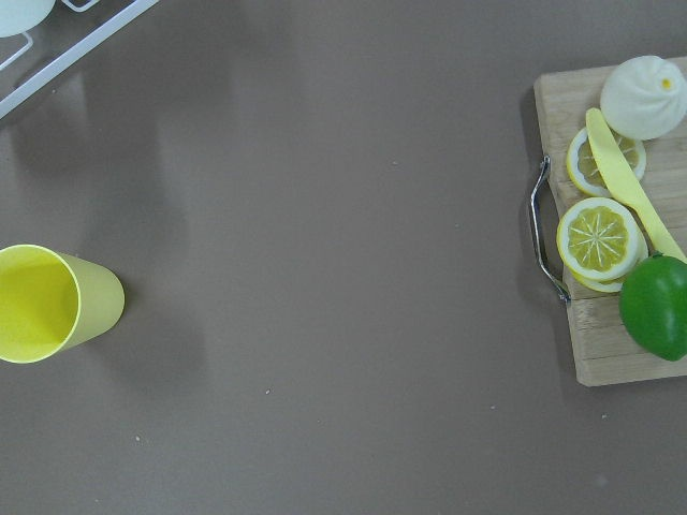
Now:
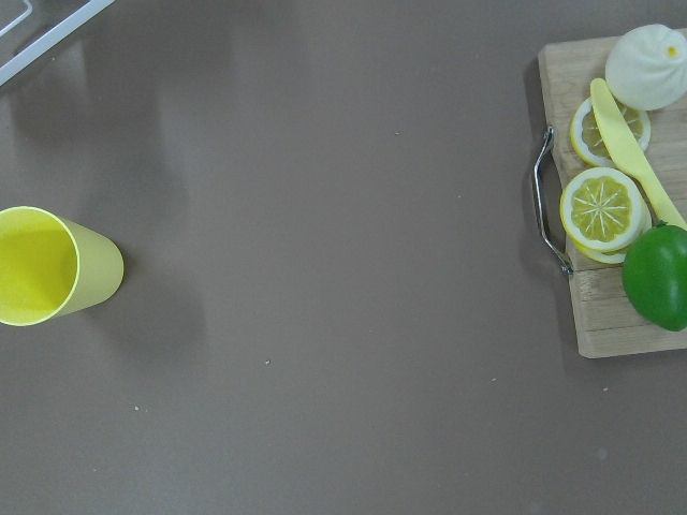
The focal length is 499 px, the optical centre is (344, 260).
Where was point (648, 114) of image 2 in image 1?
[644, 143]
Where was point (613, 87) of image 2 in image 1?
[608, 117]
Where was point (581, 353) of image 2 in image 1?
[579, 381]
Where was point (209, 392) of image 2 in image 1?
[210, 422]
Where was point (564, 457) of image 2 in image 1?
[564, 484]
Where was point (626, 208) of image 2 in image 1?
[622, 238]
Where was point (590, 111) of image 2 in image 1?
[586, 141]
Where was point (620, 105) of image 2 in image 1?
[616, 135]
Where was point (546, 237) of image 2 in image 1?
[544, 265]
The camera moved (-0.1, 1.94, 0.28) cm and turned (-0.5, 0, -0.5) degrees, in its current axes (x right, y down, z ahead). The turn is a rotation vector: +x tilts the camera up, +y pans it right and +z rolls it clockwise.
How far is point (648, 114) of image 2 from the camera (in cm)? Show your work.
Match in image 1: (644, 143)
Lens distortion: small
With the camera's turn undone = (644, 143) rotated by (0.5, 0, 0.5) degrees = (646, 141)
Parallax in y = 141 - 114 = 27 px
Pixels from centre = 141 - 260 = -119 px
Depth = (focal length × move down - pixels from centre × move ahead) / parallax = (499 × 1.94 - (-119) × 0.28) / 27 = (968.06 - (-33.32)) / 27 = 1001.38 / 27 = 37.1 cm
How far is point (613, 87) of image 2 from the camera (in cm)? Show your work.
Match in image 1: (608, 117)
Lens distortion: small
With the camera's turn undone = (608, 117) rotated by (0.5, 0, 0.5) degrees = (610, 115)
Parallax in y = 115 - 87 = 28 px
Pixels from centre = 115 - 260 = -145 px
Depth = (focal length × move down - pixels from centre × move ahead) / parallax = (499 × 1.94 - (-145) × 0.28) / 28 = (968.06 - (-40.6)) / 28 = 1008.66 / 28 = 36.0 cm
